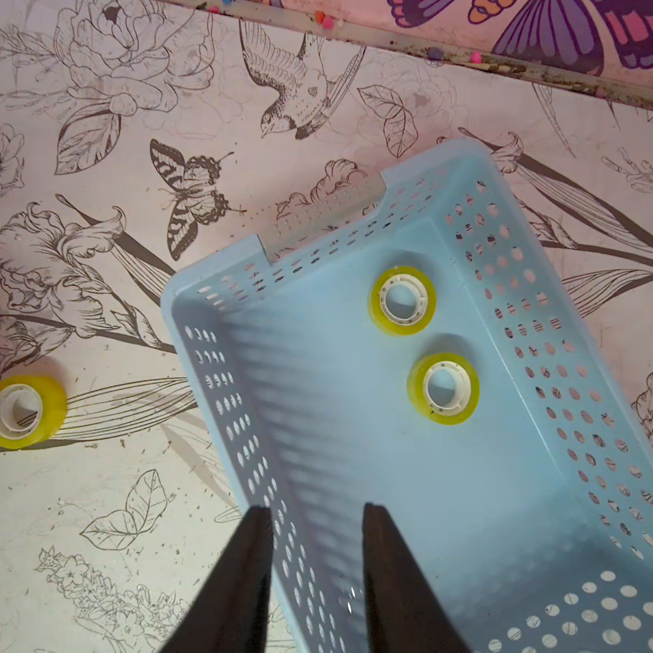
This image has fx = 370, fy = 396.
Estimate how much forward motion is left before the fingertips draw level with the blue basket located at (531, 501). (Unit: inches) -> 5.1 in
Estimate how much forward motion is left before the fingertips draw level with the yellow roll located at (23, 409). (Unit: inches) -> 6.0 in
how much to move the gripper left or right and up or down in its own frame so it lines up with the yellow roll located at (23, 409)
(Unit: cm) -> Left: 22.1 cm, then down: 8.9 cm
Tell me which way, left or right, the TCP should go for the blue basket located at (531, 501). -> Right
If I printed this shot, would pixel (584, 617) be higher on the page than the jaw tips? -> No
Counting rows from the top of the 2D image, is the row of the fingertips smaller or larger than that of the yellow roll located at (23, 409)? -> Larger
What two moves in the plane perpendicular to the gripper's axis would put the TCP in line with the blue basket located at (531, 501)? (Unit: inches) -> Right: 6.3 in, then down: 5.8 in
